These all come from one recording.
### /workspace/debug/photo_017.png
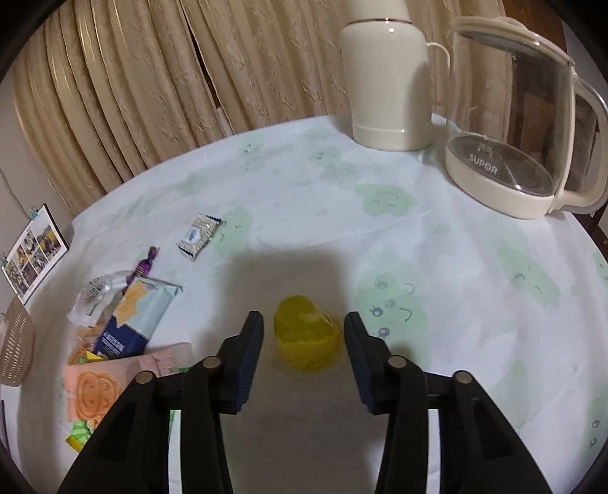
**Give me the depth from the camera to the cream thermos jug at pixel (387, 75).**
about 20.0 cm

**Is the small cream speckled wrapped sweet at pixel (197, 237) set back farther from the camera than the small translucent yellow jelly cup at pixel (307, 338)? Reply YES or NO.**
YES

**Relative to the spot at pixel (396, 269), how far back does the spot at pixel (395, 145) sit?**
about 11.3 cm

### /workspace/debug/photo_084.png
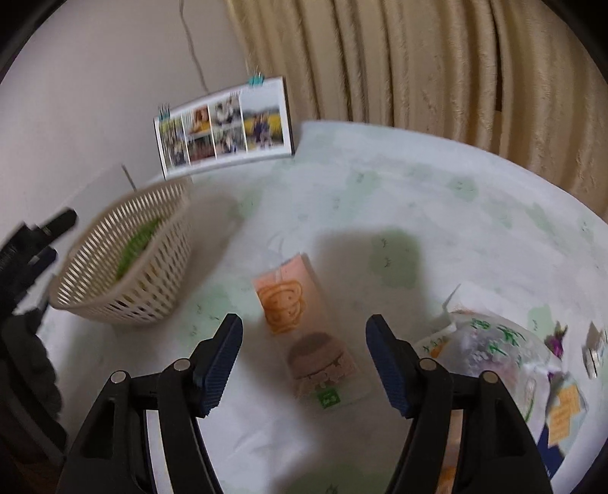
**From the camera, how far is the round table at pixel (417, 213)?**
about 21.8 cm

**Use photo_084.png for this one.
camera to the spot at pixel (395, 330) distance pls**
about 14.2 cm

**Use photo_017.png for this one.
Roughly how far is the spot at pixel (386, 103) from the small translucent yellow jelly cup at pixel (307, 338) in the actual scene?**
about 27.8 cm

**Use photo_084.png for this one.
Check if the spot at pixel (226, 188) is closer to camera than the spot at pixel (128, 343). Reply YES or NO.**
NO

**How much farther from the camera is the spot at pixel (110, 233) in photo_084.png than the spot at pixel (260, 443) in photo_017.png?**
12.5 cm

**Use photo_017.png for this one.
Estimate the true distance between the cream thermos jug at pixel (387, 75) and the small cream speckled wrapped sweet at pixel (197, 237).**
about 28.1 cm

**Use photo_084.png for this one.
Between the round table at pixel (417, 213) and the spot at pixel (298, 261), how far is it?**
about 13.4 cm

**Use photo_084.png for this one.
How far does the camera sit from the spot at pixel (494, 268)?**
about 15.4 cm

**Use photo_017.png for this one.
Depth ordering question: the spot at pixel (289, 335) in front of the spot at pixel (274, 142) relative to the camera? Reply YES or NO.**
YES

